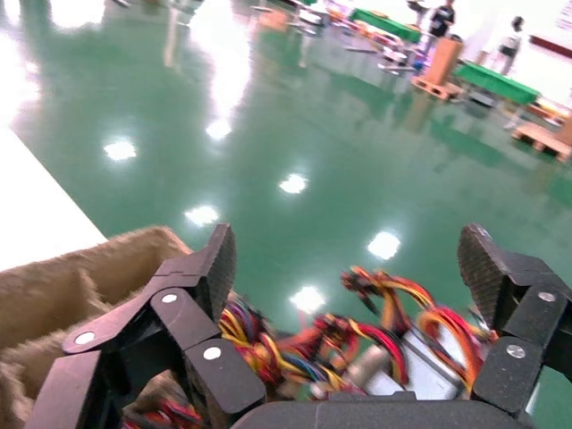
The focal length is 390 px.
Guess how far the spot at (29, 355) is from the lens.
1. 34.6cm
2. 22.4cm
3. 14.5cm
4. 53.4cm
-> 1
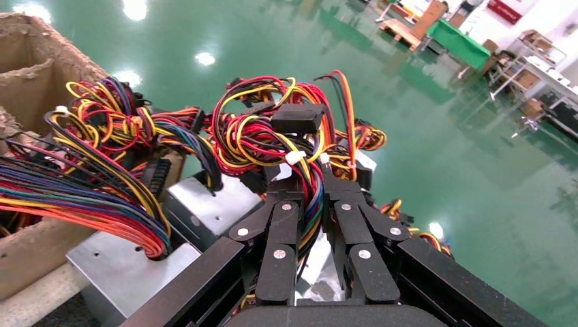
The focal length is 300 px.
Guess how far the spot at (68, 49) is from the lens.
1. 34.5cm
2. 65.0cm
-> 1
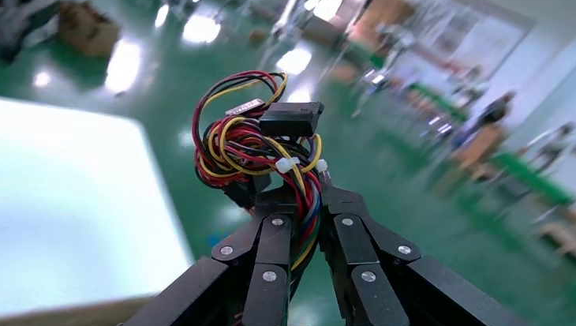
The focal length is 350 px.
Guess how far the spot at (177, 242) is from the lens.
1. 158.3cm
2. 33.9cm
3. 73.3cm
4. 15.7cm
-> 3
